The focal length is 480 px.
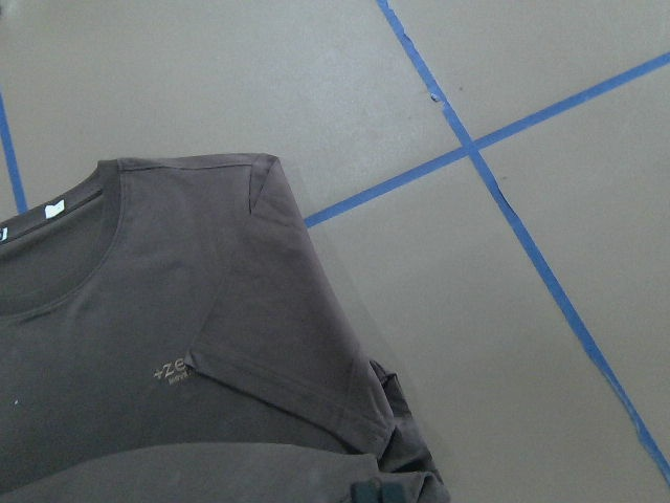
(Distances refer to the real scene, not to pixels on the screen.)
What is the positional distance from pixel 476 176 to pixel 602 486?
0.824ft

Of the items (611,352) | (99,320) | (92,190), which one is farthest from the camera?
(92,190)

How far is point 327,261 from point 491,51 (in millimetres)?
252

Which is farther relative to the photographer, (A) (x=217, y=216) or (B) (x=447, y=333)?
(A) (x=217, y=216)

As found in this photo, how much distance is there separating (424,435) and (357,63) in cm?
33.7

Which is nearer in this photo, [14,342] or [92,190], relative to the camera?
[14,342]

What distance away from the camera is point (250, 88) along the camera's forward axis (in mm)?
471

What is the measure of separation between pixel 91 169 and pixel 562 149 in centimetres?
43.2

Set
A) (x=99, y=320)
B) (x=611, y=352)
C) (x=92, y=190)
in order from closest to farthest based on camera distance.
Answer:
1. (x=611, y=352)
2. (x=99, y=320)
3. (x=92, y=190)

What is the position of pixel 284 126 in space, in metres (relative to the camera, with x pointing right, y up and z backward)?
(-0.049, 0.116, -0.454)

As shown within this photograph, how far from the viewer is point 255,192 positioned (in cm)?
43.6

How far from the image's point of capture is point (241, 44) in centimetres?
48.8

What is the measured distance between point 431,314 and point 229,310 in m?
0.166

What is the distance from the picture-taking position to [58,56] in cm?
51.1

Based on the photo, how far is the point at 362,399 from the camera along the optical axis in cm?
37.1

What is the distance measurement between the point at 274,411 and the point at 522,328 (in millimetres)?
203

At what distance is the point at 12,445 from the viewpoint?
391mm

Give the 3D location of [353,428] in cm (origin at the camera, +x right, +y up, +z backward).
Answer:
(1.3, -13.5, -36.6)

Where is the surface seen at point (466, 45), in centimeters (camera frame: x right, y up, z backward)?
(12.3, 19.3, -45.8)

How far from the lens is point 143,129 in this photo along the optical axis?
0.471m

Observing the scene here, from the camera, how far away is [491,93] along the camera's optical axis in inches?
17.31

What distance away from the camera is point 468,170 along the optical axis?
420 millimetres

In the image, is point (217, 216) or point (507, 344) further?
point (217, 216)
